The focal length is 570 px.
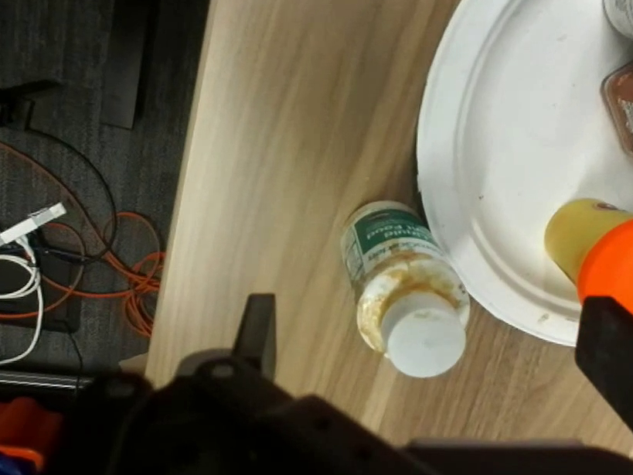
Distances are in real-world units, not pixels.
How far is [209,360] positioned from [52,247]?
4.666ft

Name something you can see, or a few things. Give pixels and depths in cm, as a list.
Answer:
- green-labelled bottle (400, 253): 20.7 cm

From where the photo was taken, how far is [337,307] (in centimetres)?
28.8

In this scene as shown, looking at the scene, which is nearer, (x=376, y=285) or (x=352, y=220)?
(x=376, y=285)

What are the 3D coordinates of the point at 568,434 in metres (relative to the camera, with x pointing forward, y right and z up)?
(0.325, 0.145, -0.113)

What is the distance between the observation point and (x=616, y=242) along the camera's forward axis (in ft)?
0.729

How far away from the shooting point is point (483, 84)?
0.805ft

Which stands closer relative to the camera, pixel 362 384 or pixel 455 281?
pixel 455 281

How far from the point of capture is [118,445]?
9.3cm

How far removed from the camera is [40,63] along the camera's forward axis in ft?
4.070

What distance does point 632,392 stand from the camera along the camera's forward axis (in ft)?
0.432

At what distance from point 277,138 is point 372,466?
19.2 centimetres

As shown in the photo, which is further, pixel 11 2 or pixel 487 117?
pixel 11 2

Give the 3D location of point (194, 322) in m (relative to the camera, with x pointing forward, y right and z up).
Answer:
(0.287, -0.062, -0.043)

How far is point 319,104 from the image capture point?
251mm

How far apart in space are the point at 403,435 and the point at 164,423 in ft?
0.777

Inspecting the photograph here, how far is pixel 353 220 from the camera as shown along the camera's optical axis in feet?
0.859

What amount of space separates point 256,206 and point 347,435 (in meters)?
0.187
